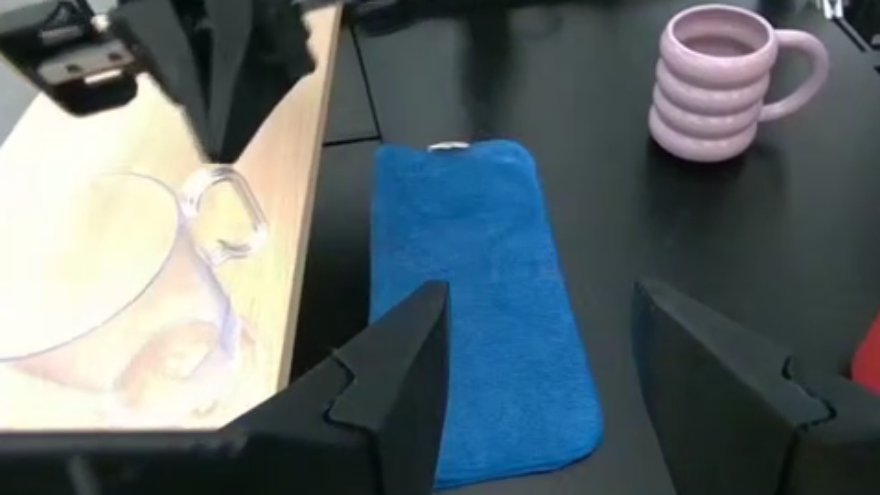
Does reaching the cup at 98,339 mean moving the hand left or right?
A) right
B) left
B)
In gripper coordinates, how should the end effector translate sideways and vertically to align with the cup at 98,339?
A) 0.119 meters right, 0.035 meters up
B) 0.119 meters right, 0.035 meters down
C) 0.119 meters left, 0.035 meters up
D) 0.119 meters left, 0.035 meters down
D)
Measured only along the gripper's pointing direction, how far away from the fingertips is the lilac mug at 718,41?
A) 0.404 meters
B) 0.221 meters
A)
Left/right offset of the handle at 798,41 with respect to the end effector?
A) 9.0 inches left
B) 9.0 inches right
B)
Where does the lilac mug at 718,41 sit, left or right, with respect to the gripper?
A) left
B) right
B)
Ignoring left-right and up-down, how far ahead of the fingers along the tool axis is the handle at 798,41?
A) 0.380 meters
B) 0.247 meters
A)
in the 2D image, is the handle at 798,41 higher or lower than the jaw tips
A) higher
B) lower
A)
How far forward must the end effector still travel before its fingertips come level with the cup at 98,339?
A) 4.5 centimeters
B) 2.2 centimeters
A)
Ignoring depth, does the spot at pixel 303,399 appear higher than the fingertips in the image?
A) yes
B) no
B)
